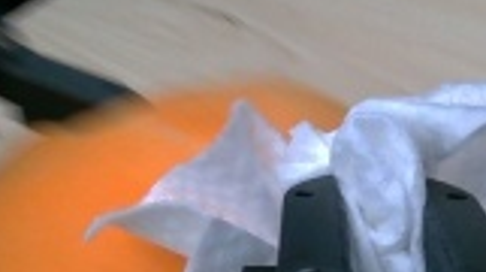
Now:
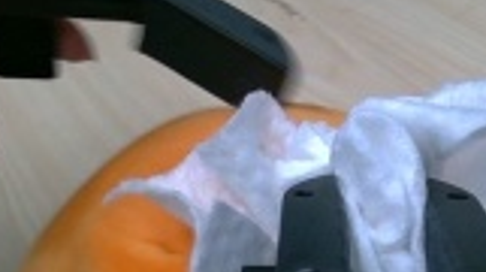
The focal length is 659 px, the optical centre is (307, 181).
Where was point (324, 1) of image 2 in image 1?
[268, 5]
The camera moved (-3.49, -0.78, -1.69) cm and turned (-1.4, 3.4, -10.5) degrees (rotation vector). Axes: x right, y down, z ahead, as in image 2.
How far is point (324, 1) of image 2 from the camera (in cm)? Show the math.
In image 1: (268, 5)
Lens distortion: small
With the camera's turn undone = (268, 5) rotated by (1.4, -3.4, 10.5) degrees = (263, -21)
Disparity in x = 263 − 324 = -61 px
Pixels from centre = 263 − 307 = -44 px
Depth = (focal length × move right − pixels from centre × move ahead) / disparity = (659 × (-3.49) − (-44) × (-1.69)) / (-61) = (-2299.91 − 74.36) / (-61) = -2374.27 / (-61) = 38.9 cm
